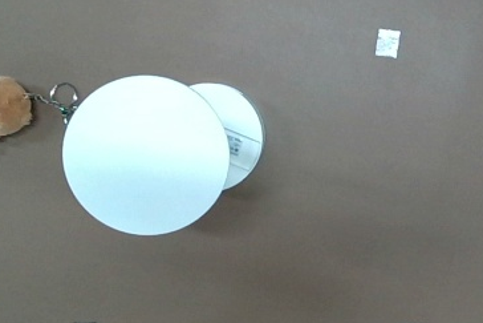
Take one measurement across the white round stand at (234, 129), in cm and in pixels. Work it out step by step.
Actual size ≈ 10.2 cm
Endpoints: (219, 83), (249, 173)
Size in pixels = √((249 - 219)² + (173 - 83)²) = 95 px
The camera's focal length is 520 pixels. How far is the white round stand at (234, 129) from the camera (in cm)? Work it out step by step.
Depth = focal length × actual size / size in pixels = 520 × 10.2 / 95 = 55.8 cm
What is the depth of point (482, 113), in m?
0.574
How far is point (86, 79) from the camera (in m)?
0.581
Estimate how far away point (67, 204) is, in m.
0.595
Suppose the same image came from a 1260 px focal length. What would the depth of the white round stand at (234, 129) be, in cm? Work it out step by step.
Depth = focal length × actual size / size in pixels = 1260 × 10.2 / 95 = 135.3 cm
